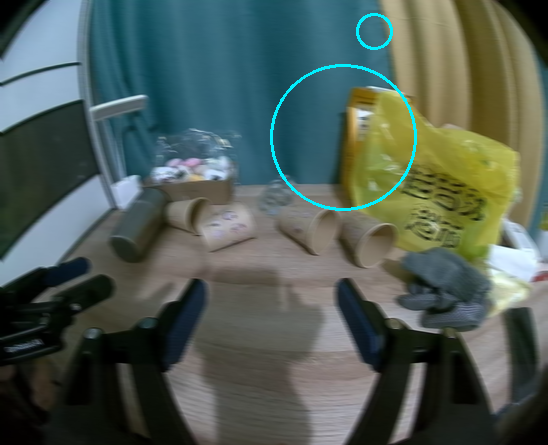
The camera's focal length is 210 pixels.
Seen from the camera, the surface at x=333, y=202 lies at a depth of 46cm.
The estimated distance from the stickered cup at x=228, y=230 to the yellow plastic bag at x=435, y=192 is 35cm.
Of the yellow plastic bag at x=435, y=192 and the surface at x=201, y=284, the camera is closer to the surface at x=201, y=284.
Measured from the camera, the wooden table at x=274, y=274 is 30cm away.
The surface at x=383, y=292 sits 25cm from the camera.
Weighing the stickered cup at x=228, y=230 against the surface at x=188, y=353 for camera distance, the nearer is the surface at x=188, y=353.
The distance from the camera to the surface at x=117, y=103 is 33cm.
